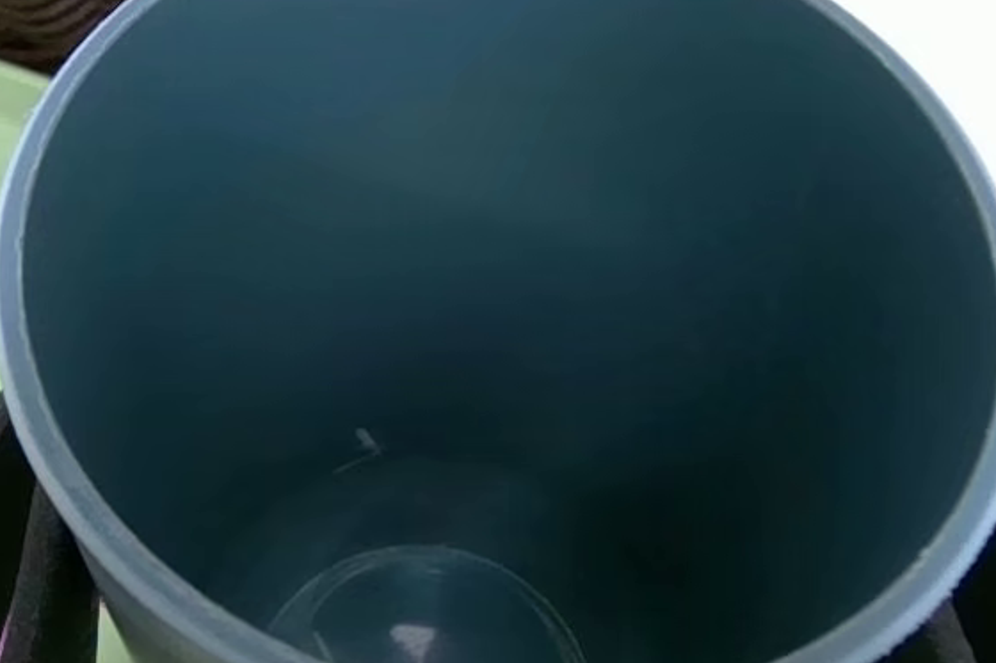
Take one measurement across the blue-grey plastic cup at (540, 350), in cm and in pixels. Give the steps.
Physical size ≈ 6.7 cm
Opposite edges: (95, 572), (963, 140)
Apparent size = sqrt((963 - 95)^2 + (572 - 140)^2) = 970 px
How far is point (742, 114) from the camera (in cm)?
10.1
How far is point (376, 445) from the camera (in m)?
0.157
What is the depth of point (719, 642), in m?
0.126
